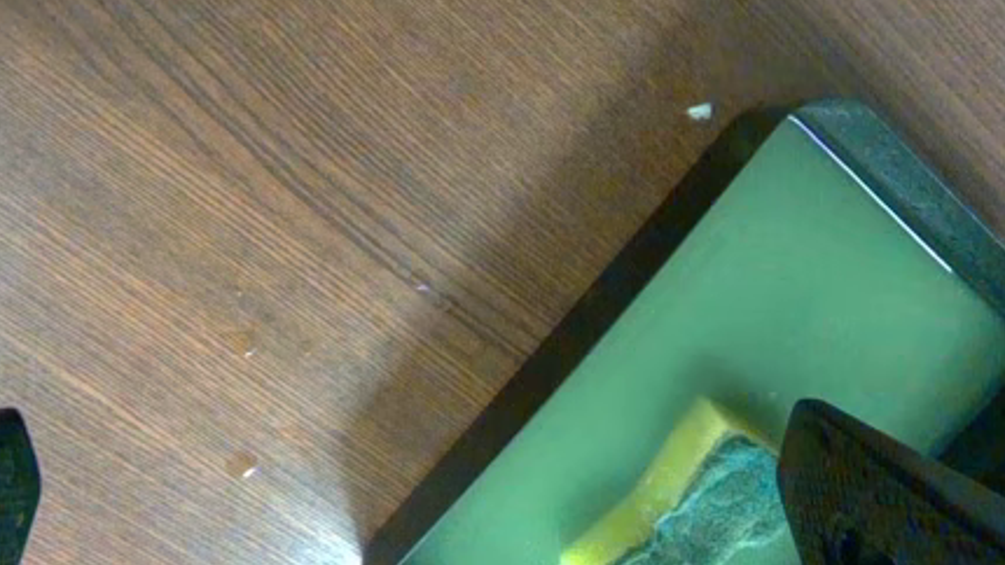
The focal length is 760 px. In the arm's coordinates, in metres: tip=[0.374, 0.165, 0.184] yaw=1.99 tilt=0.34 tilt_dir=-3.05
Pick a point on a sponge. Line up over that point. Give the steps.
Sponge: at (699, 512)
Going straight down, the gripper lands at: (354, 197)
Offset right in the image ≈ 0.133 m
Offset up in the image ≈ -0.123 m
Image right, in the arm's axes = (cos(yaw), sin(yaw)) = (cos(1.99), sin(1.99)) = (-0.407, 0.913)
Image up, in the arm's axes = (-sin(yaw), cos(yaw)) = (-0.913, -0.407)
Move = offset right · image right + offset up · image up = 0.133 · (-0.407, 0.913) + (-0.123) · (-0.913, -0.407) = (0.058, 0.171) m
New position = tip + move = (0.374, 0.165) + (0.058, 0.171) = (0.432, 0.336) m
Distance to move = √(0.058² + 0.171²) = 0.181 m
Lined up already (within 0.02 m)? 0.181 ≥ 0.02, so no
